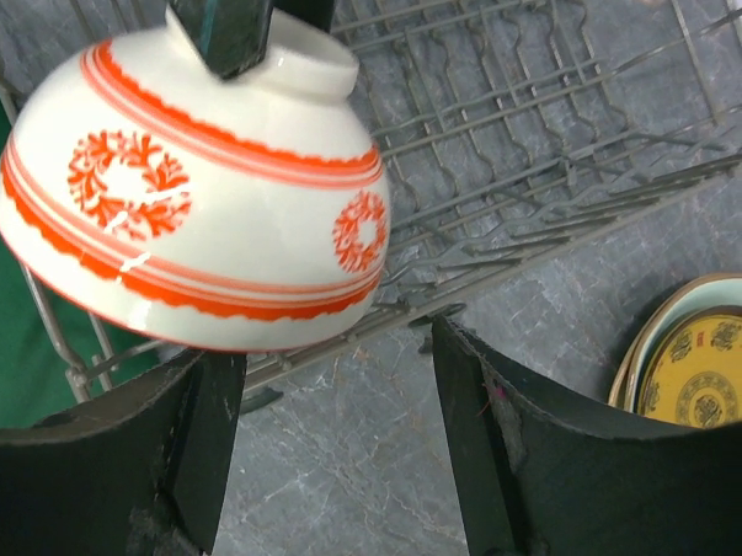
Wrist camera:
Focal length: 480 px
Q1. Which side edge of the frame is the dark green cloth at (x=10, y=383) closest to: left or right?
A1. Left.

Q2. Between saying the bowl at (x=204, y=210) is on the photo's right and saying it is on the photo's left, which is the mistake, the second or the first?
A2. The first.

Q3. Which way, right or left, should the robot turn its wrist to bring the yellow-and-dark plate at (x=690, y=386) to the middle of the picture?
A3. Right.

